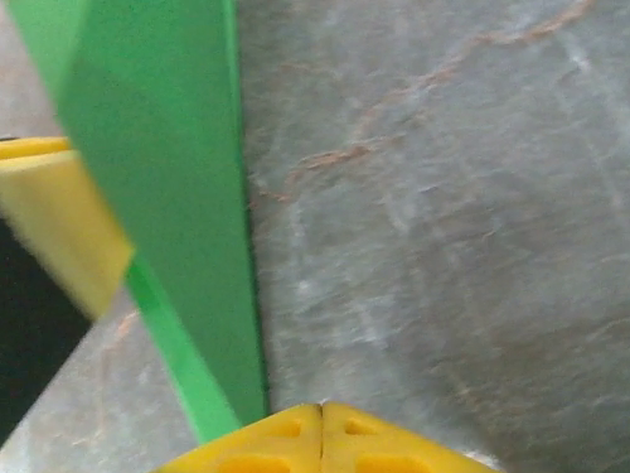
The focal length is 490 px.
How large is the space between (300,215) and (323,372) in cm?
4.0

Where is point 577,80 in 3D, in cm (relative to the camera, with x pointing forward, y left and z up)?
(7.5, -4.1, 2.4)

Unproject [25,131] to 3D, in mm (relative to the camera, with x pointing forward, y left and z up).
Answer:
(309, 180, 65)

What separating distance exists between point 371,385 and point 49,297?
7.0cm

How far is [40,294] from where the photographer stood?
99 mm

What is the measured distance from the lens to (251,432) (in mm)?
79

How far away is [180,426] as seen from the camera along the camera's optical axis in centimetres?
18.0

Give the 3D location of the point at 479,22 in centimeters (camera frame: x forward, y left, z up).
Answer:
(8.7, -2.9, 3.8)

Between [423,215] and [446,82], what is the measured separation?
2.5cm

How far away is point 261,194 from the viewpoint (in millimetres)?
136

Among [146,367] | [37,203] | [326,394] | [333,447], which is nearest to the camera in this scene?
[333,447]

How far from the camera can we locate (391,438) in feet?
0.249

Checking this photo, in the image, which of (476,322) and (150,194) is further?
(150,194)

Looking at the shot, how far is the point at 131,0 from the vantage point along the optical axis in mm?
145

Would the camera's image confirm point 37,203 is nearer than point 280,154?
Yes

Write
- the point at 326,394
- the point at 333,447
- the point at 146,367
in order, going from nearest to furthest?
the point at 333,447 < the point at 326,394 < the point at 146,367

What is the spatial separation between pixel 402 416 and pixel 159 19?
0.125 meters

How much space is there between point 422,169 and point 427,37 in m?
0.025

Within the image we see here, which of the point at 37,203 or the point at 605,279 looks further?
the point at 37,203

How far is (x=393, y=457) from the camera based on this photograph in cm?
7.1

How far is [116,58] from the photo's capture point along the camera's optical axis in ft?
0.476

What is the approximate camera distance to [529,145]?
81 millimetres

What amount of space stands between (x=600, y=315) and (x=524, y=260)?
0.014m
